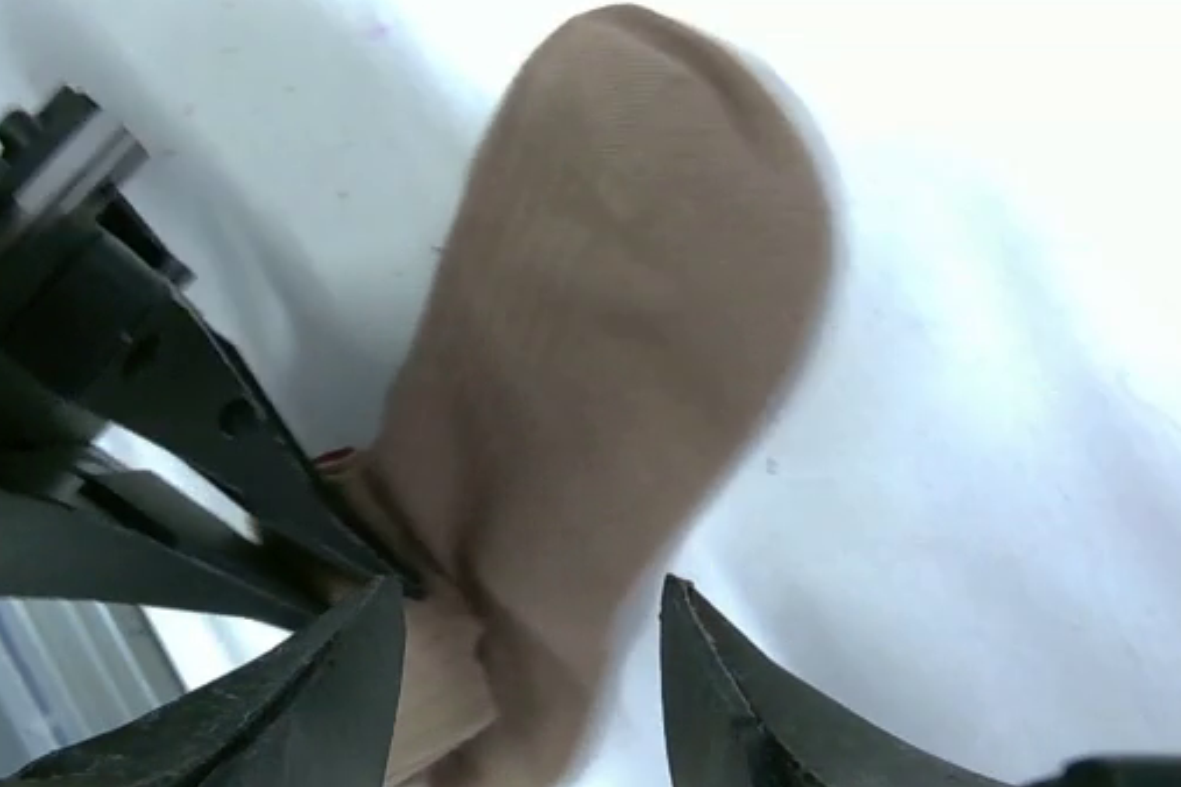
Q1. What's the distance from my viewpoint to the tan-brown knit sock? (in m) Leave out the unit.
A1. 0.198

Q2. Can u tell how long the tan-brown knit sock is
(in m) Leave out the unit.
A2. 0.169

